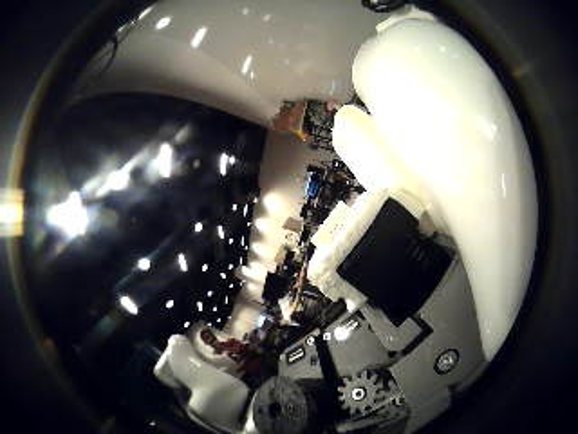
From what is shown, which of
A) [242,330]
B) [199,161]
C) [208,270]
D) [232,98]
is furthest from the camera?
[242,330]

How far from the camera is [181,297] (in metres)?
3.42

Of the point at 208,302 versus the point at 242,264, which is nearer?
the point at 208,302

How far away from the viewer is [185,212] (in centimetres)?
318.5

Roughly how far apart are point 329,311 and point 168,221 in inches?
161.74

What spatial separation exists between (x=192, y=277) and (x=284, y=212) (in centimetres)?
447.5

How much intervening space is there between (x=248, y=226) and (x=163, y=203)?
14.136 ft

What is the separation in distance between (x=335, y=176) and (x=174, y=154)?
4.38 metres

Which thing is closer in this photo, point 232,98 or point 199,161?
point 232,98

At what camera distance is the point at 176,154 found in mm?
2441

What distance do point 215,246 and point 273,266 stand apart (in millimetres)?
3040

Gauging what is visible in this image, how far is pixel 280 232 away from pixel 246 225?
1696mm

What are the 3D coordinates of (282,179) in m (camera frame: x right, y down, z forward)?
(-0.229, -1.469, 5.820)

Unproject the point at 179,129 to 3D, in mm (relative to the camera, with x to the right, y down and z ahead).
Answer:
(-2472, -1934, 2260)

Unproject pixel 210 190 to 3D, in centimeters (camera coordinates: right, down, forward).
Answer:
(-239.2, -71.4, 385.4)

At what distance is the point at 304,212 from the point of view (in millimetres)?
5789

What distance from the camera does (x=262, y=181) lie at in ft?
20.23

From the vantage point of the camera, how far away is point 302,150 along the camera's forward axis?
5280 mm

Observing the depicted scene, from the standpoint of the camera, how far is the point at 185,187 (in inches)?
117.22

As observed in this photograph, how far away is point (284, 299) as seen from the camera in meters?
1.54

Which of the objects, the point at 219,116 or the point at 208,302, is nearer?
the point at 219,116

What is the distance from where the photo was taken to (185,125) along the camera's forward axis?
2.35m

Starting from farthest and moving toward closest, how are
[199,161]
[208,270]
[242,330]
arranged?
[242,330], [208,270], [199,161]
